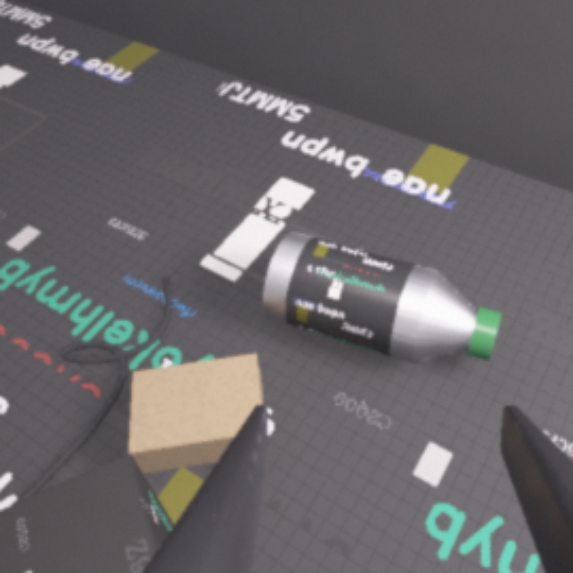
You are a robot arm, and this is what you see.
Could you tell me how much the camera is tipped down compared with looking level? 52 degrees
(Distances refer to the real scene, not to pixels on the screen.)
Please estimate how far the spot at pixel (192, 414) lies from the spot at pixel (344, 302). 108 mm
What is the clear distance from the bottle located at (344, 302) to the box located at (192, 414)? 30 mm
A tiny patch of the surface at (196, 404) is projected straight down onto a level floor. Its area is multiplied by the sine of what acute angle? 90 degrees
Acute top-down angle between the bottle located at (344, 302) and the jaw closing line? 21 degrees
